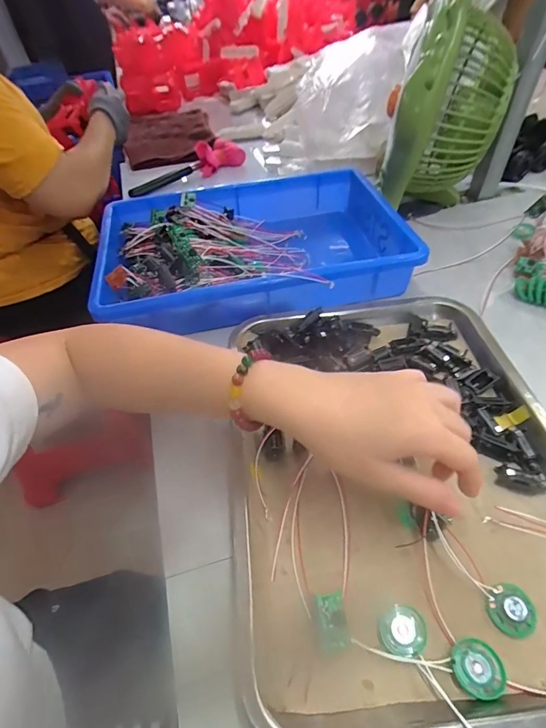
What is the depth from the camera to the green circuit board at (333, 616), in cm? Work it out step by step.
Edges: (324, 593), (335, 649)
Actual span across the line of sight ≈ 3.5 cm
Span in pixels = √((335 - 324)² + (649 - 593)²) = 57 px
Focal length ≈ 390 px
Distance from the camera = focal length · actual span / span in pixels = 390 · 3.5 / 57 = 23.9 cm
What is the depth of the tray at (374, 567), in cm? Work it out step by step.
Edges: (388, 300), (388, 727)
Actual span across the line of sight ≈ 35.4 cm
Span in pixels = 727 - 300 = 427 px
Distance from the camera = focal length · actual span / span in pixels = 390 · 35.4 / 427 = 32.3 cm
